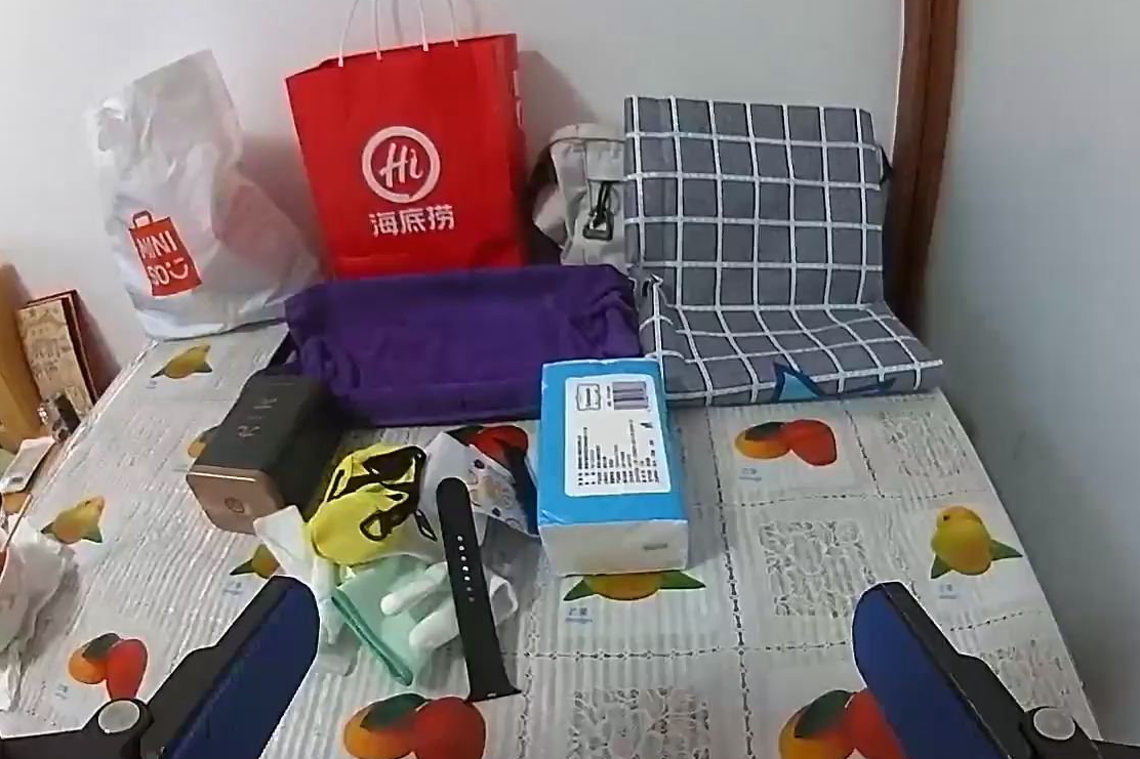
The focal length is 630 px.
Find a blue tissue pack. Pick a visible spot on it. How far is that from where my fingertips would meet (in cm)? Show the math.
Where the fingertips would meet: pixel (592, 577), depth: about 12.9 cm
Blue tissue pack: pixel (610, 462), depth: about 39.4 cm
Forward = object depth - fingertip depth = 39.4 - 12.9 = 26.5 cm
Right of the fingertips: about 1.3 cm
Down from the fingertips: about 0.0 cm
Total distance = sqrt(forward^2 + right^2 + down^2) = sqrt(26.5^2 + 1.3^2 + 0.0^2) = 26.5 cm
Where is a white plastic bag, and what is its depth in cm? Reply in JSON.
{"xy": [205, 253], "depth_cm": 56.6}
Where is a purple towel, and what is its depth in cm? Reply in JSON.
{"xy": [456, 346], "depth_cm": 60.2}
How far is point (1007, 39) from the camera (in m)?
0.470
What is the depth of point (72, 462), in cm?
49.2
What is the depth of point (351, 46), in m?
0.622
